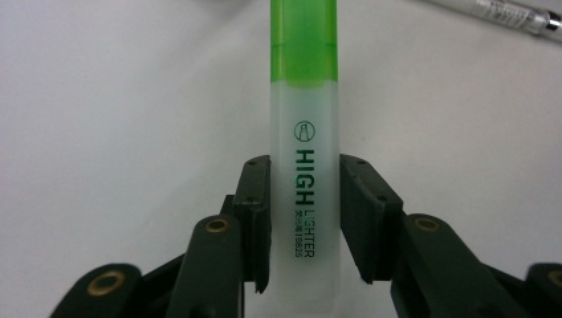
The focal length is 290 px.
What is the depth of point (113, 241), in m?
0.141
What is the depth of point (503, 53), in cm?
16.0
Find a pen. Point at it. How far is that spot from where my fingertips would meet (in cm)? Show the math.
Where the fingertips would meet: pixel (305, 178), depth ≈ 11.4 cm
Pen: pixel (305, 151), depth ≈ 8.4 cm
Ahead = object depth − fingertip depth = 8.4 − 11.4 = -3.0 cm
Right of the fingertips ≈ -0.2 cm
Down from the fingertips ≈ -1.0 cm
Straight-line distance = √(ahead² + right² + down²) = √((-3.0)² + (-0.2)² + (-1.0)²) = 3.2 cm
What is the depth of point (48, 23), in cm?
18.1
